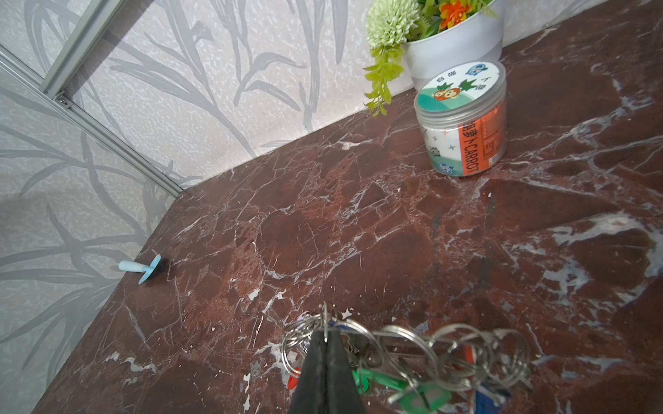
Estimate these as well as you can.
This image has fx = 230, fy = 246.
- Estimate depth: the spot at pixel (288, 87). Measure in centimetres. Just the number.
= 54.0
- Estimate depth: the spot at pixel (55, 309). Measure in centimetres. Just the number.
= 58.8
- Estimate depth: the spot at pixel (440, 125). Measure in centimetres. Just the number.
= 24.0
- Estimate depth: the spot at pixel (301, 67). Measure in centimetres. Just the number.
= 50.4
